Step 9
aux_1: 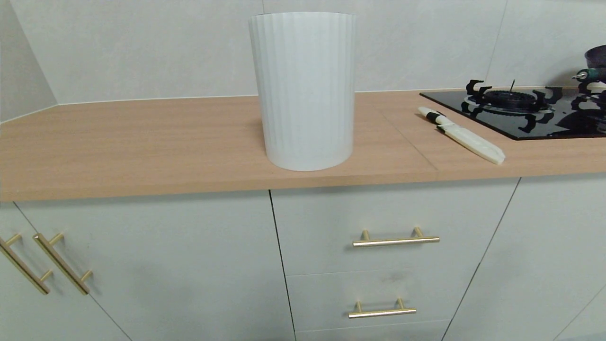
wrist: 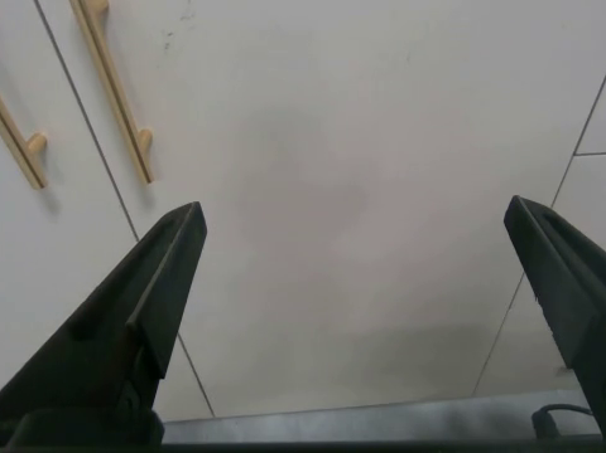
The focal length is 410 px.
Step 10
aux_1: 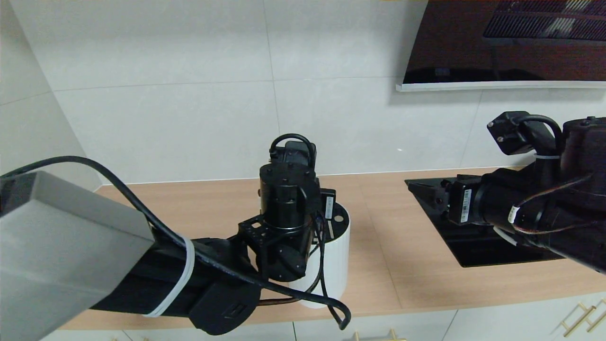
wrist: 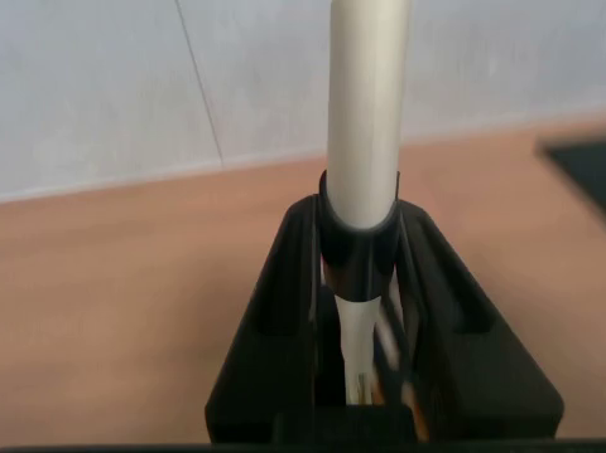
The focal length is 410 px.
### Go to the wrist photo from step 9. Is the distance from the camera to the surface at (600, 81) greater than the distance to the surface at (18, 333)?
no

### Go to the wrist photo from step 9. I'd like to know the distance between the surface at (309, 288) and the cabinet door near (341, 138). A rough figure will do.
0.18 m

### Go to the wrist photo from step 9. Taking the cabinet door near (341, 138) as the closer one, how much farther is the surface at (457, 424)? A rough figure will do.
0.39 m

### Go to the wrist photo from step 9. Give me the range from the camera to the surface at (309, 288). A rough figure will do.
0.44 m

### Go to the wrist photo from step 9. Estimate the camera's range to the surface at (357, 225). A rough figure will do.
0.39 m

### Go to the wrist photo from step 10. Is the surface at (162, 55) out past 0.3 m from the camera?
yes

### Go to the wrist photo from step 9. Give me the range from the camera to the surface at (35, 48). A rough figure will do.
0.28 m

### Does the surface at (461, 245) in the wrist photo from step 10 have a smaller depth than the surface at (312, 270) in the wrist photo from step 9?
no

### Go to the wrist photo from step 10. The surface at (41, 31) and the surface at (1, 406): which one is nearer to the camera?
the surface at (1, 406)

